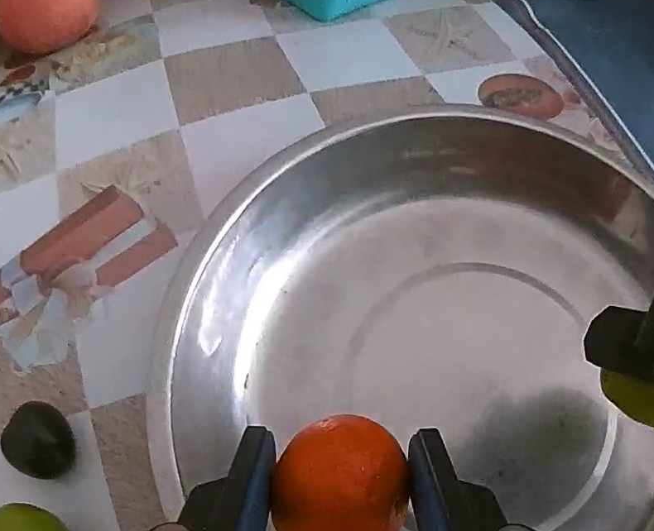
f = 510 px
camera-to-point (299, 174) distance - 19.1cm.
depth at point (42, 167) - 23.0cm.
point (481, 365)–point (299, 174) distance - 10.1cm.
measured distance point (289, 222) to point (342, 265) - 2.8cm.
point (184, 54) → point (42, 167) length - 10.3cm.
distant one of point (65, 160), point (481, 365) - Point (65, 160).
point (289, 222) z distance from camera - 19.5cm.
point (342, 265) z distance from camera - 20.5cm.
